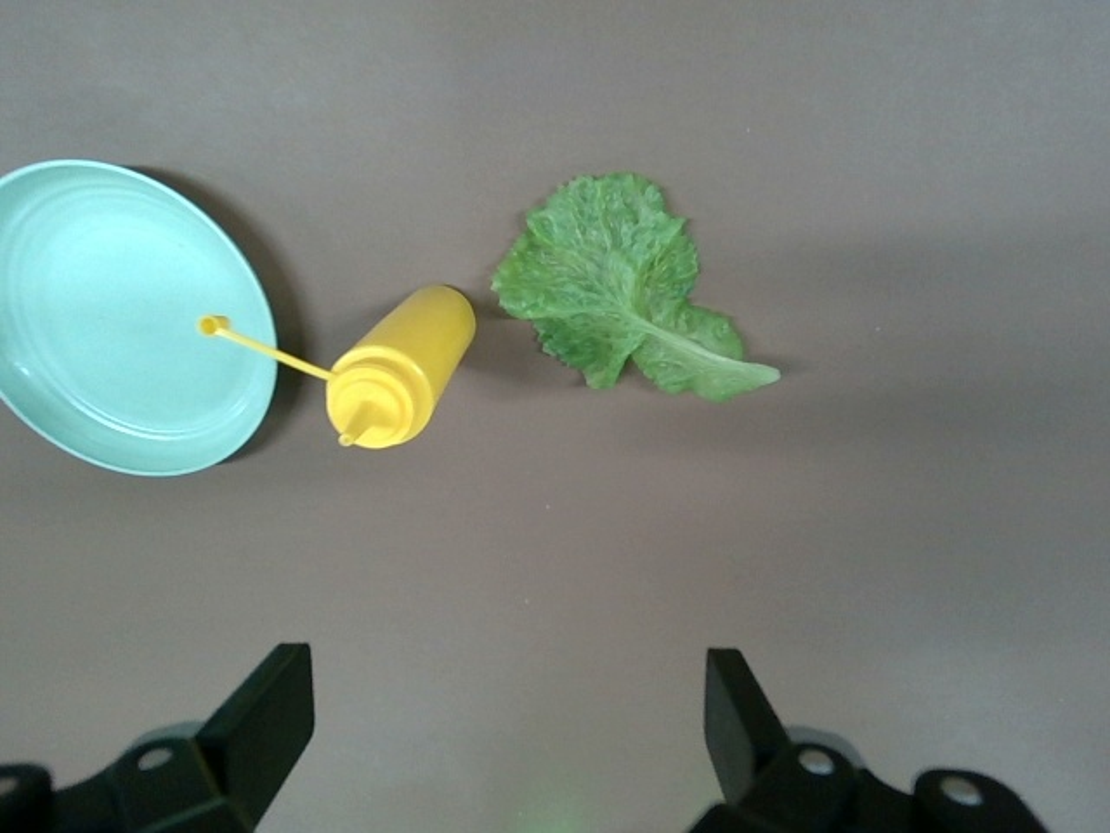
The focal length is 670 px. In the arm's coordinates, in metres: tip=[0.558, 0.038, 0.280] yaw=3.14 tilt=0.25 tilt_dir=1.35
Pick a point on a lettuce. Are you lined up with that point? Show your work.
Lettuce: pixel (618, 288)
Where the gripper would land: (561, 356)
Gap right in the picture ≈ 0.035 m
Gap up in the picture ≈ 0.047 m
Picture right, in the arm's axes = (cos(yaw), sin(yaw)) = (cos(3.14), sin(3.14)) = (-1.000, 0.002)
Picture up, in the arm's axes = (-sin(yaw), cos(yaw)) = (-0.002, -1.000)
Move = gap right · picture right + gap up · picture up = 0.035 · (-1.000, 0.002) + 0.047 · (-0.002, -1.000) = (-0.035, -0.047) m
Goal = tip + move = (0.558, 0.038) + (-0.035, -0.047) = (0.523, -0.009) m
Length of the move = √((-0.035)² + (-0.047)²) = 0.059 m
Lined up (within 0.02 m)? 0.059 ≥ 0.02, so no
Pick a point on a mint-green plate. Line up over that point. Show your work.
Mint-green plate: pixel (120, 313)
Where the gripper would land: (561, 356)
Gap right in the picture ≈ -0.282 m
Gap up in the picture ≈ 0.030 m
Picture right, in the arm's axes = (cos(yaw), sin(yaw)) = (cos(3.14), sin(3.14)) = (-1.000, 0.002)
Picture up, in the arm's axes = (-sin(yaw), cos(yaw)) = (-0.002, -1.000)
Move = gap right · picture right + gap up · picture up = -0.282 · (-1.000, 0.002) + 0.030 · (-0.002, -1.000) = (0.282, -0.031) m
Goal = tip + move = (0.558, 0.038) + (0.282, -0.031) = (0.840, 0.007) m
Length of the move = √(0.282² + (-0.031)²) = 0.284 m
Lined up before the move (within 0.02 m)? 0.284 ≥ 0.02, so no
